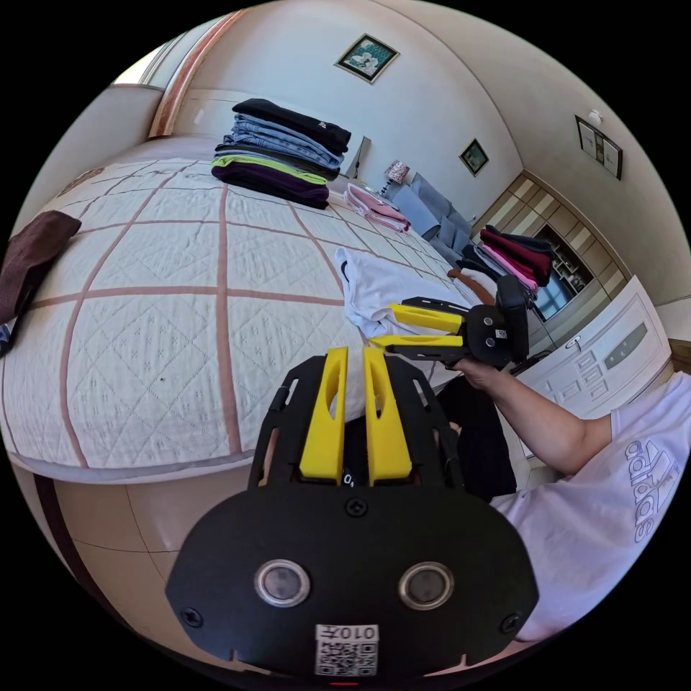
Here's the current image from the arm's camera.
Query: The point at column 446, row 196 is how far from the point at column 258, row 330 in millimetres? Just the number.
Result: 3404
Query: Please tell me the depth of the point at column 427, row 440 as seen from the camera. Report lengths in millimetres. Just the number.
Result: 69
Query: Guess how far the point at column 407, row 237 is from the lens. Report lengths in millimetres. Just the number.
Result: 857
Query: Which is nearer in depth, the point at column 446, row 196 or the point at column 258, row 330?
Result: point at column 258, row 330
